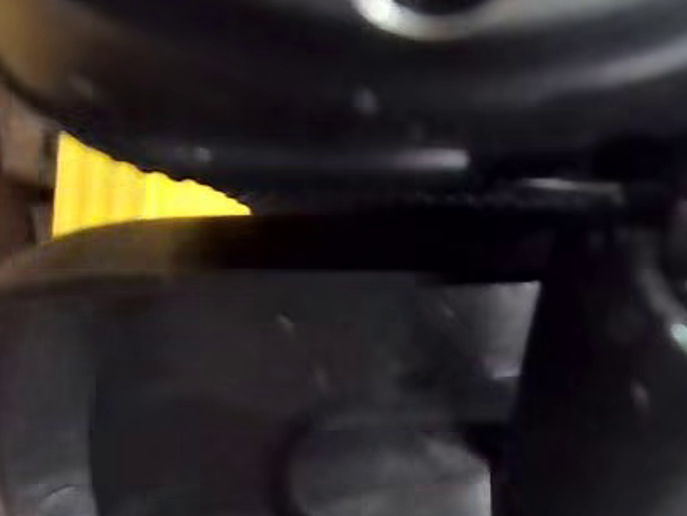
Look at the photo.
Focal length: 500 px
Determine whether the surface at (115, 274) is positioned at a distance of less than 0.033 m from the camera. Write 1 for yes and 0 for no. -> 0
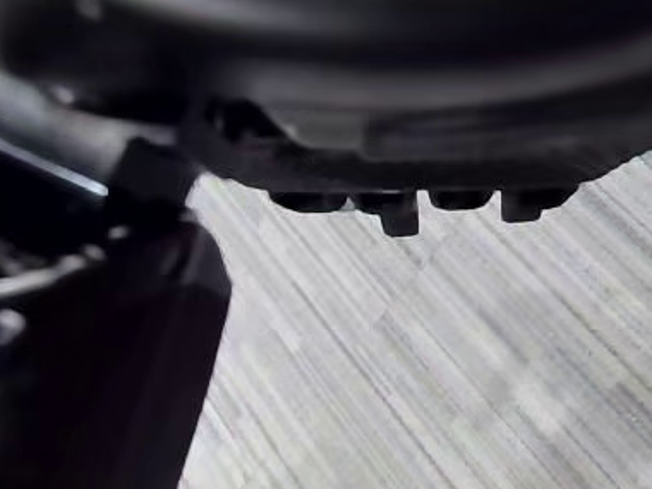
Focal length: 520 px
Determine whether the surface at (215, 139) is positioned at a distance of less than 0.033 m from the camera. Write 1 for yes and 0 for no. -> 0
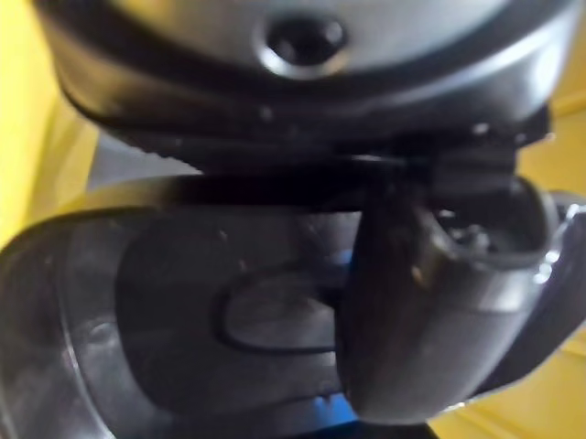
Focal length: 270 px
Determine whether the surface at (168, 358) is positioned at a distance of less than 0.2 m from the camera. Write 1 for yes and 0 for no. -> 1
